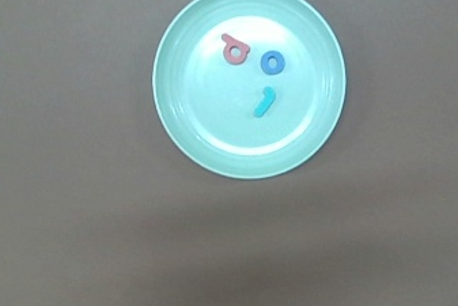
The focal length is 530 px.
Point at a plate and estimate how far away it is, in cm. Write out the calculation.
Position in the image: (250, 116)
Endpoints: (152, 81), (344, 81)
Apparent size = 344 - 152 = 192 px
Actual size ≈ 19.7 cm
Depth = focal length * actual size / apparent size = 530 * 19.7 / 192 = 54.4 cm
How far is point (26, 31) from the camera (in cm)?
55.8
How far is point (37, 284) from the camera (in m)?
0.615
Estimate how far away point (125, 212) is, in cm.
59.5
